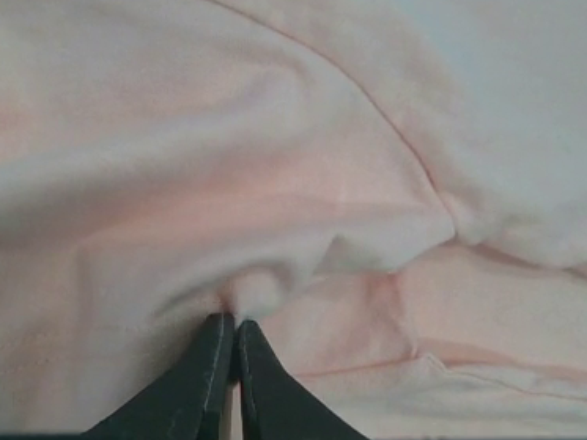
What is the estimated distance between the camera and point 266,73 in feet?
0.507

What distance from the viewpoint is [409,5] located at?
0.167 metres

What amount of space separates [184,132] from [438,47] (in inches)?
2.77

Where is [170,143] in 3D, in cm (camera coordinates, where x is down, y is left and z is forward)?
(-1.8, 3.0, 14.9)

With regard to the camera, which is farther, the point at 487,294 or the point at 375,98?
the point at 487,294

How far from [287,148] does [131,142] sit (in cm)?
3.9

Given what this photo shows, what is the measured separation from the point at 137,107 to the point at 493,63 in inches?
3.92

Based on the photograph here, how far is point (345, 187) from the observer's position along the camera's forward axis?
6.54 inches

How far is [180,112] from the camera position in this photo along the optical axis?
0.154 meters

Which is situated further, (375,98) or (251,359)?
(375,98)

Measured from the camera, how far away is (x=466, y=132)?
170 mm

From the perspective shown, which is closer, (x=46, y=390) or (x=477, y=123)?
(x=46, y=390)

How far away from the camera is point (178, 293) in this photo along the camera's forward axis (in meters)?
0.151

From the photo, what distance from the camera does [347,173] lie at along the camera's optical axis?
0.166m

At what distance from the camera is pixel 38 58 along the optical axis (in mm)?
150

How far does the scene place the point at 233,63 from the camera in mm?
153

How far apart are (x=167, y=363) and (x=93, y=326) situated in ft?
0.069

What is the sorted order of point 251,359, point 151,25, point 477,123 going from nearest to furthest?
point 251,359, point 151,25, point 477,123

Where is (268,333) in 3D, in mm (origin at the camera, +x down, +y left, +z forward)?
(30, 7, 163)

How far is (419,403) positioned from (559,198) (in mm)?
68

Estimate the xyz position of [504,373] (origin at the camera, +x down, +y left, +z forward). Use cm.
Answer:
(4.3, -5.9, 17.7)

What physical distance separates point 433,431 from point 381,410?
0.018m

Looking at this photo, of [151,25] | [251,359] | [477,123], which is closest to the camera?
[251,359]
